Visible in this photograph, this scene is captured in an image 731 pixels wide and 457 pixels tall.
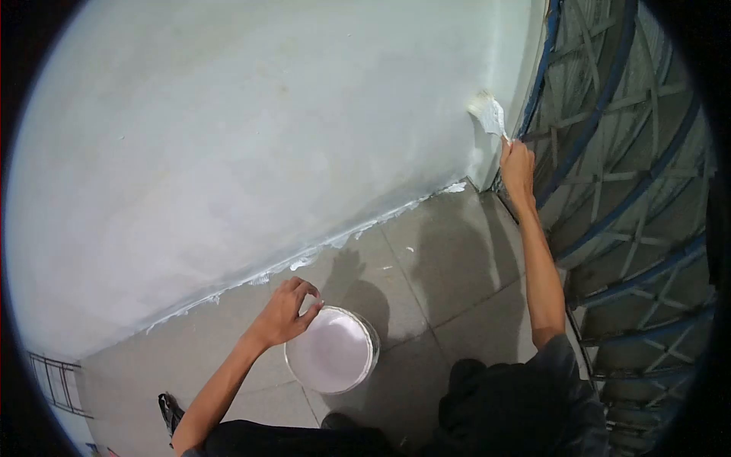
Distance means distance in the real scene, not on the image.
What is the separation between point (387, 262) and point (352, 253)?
4.26 inches

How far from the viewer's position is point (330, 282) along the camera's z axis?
2.184ft

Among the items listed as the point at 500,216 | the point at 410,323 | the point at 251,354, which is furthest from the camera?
the point at 500,216

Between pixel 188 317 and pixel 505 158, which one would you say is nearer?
pixel 505 158

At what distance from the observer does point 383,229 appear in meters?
0.710

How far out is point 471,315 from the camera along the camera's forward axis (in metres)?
0.557

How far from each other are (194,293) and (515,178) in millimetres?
980

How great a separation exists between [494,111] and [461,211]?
0.351 metres

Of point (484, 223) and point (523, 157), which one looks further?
point (484, 223)

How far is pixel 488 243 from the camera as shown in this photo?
62.8 centimetres

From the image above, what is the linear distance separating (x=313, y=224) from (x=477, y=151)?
514 millimetres

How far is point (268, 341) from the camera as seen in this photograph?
28.3 centimetres

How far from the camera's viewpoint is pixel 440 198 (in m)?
0.722

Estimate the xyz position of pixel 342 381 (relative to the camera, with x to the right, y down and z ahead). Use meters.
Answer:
(-0.054, 0.342, 0.460)

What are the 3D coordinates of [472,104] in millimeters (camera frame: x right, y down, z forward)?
(246, -298, 446)

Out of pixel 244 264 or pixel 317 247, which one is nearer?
pixel 244 264

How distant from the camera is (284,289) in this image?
0.354 meters

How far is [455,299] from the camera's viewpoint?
0.586m

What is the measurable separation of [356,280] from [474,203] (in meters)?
0.438

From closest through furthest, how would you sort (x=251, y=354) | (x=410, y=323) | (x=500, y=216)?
(x=251, y=354) → (x=410, y=323) → (x=500, y=216)

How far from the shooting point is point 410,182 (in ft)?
2.136

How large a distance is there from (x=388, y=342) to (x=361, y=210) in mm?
373

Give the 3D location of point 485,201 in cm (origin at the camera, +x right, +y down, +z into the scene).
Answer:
(39.0, -10.1, 69.1)
